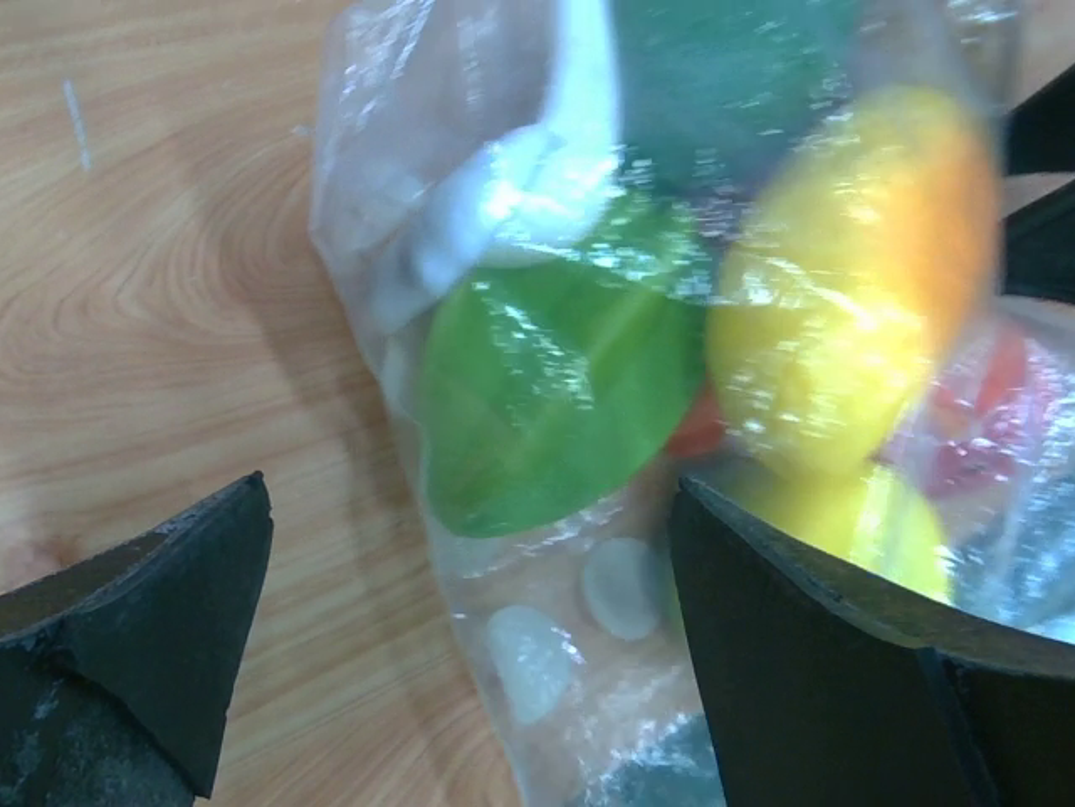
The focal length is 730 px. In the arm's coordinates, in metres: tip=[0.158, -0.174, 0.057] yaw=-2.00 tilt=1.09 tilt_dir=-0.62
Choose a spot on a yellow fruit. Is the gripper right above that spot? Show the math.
Yellow fruit: at (857, 268)
Where the gripper would land: (463, 496)
Error right in the picture ≈ 0.071 m
Error up in the picture ≈ 0.047 m
Picture right, in the arm's axes = (cos(yaw), sin(yaw)) = (cos(-2.00), sin(-2.00)) = (-0.416, -0.909)
Picture up, in the arm's axes = (-sin(yaw), cos(yaw)) = (0.909, -0.416)
Move = error right × picture right + error up × picture up = 0.071 × (-0.416, -0.909) + 0.047 × (0.909, -0.416) = (0.013, -0.084) m
Goal = tip + move = (0.158, -0.174) + (0.013, -0.084) = (0.171, -0.258) m
Length of the move = √(0.013² + (-0.084)²) = 0.085 m
Lined up (within 0.02 m)? 0.085 ≥ 0.02, so no
